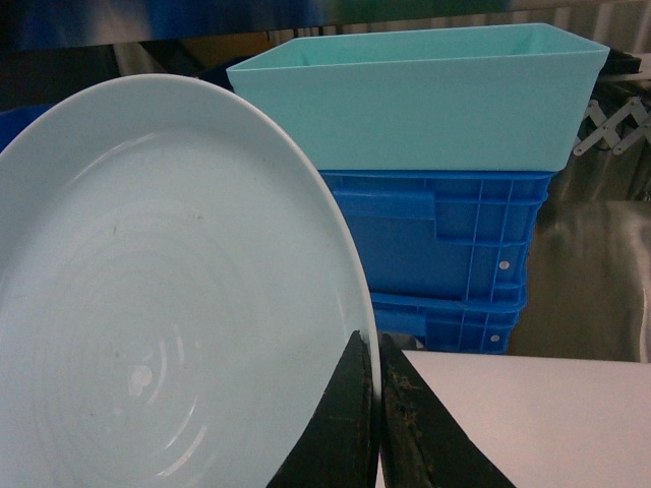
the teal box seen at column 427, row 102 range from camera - 35.0 centimetres
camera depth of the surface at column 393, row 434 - 7.6 centimetres
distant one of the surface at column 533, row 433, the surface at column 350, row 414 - the surface at column 533, row 433
